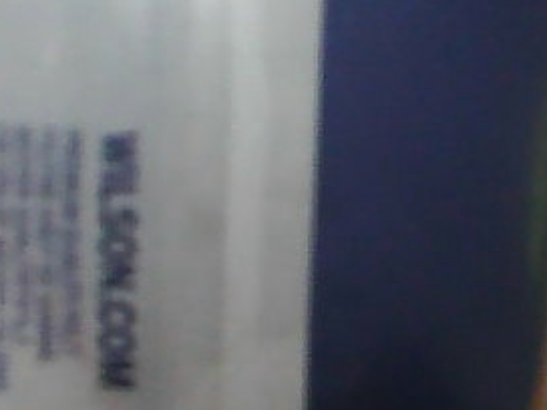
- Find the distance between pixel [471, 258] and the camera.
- 7.4 cm from the camera.
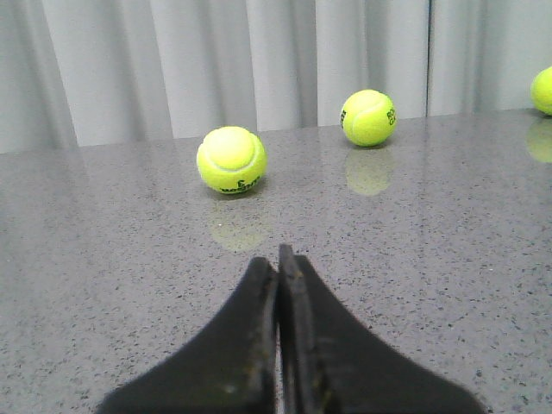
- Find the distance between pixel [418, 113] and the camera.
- 65.0 cm from the camera.
